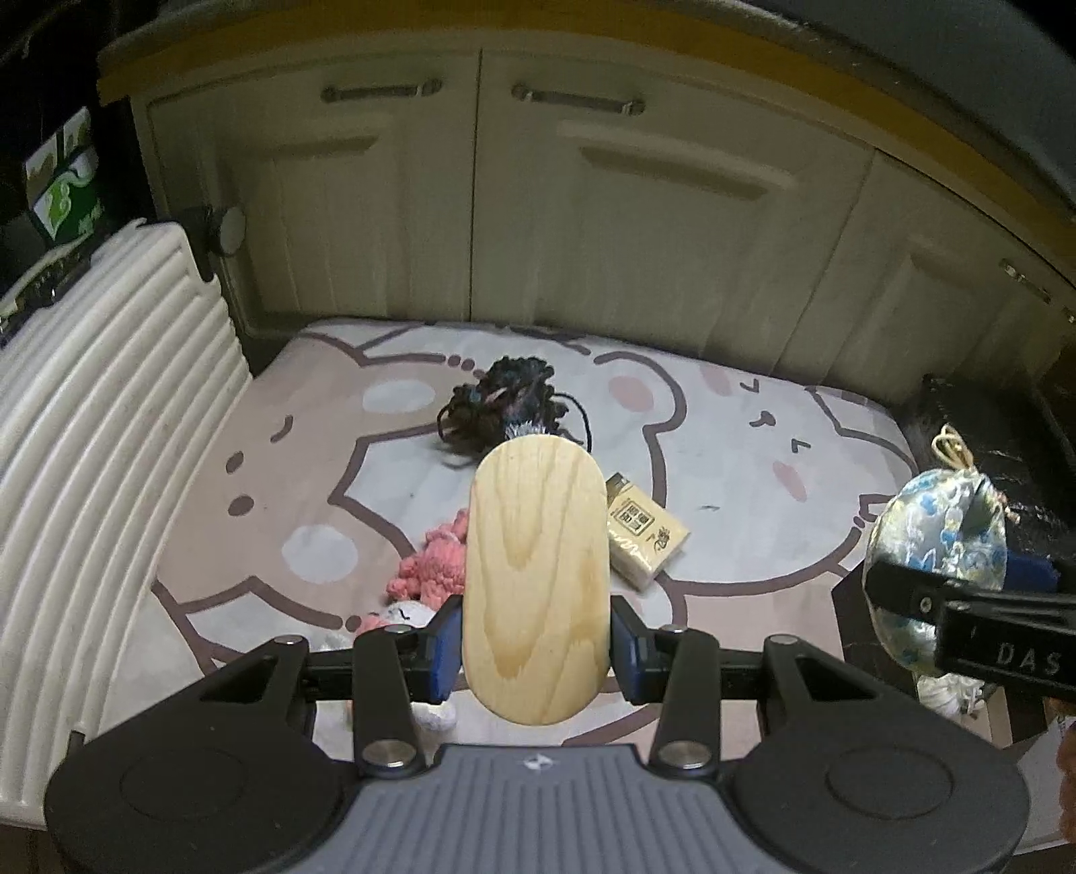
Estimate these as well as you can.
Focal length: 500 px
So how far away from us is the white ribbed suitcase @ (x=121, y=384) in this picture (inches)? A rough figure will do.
Roughly 10 in from the viewpoint.
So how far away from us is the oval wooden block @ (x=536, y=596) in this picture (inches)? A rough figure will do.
Roughly 5 in from the viewpoint.
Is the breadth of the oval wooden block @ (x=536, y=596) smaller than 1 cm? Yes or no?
No.
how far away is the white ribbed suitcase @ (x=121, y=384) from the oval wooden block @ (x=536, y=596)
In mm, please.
I'd say 343 mm.
